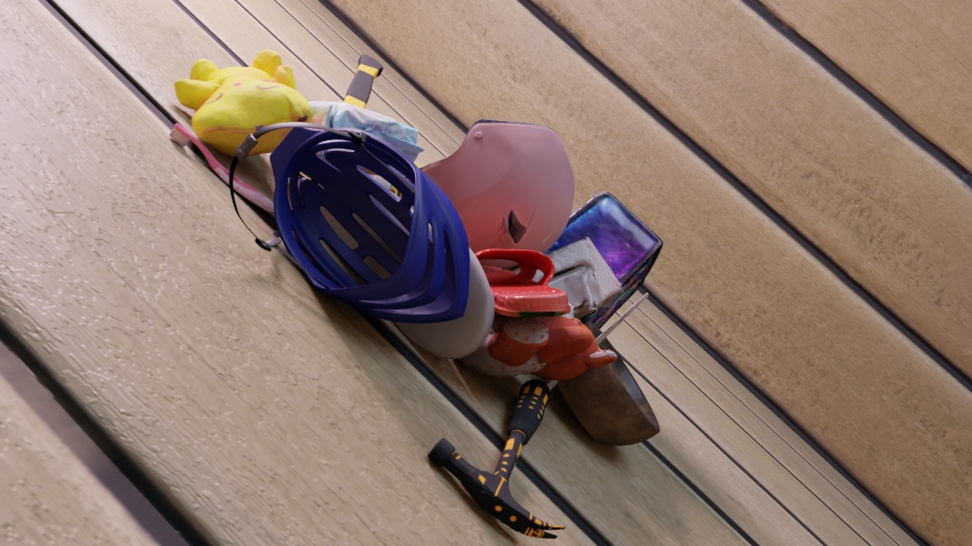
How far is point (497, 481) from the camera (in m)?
0.78
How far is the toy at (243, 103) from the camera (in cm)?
94.2
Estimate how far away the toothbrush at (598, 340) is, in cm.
99.1
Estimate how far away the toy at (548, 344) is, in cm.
92.6
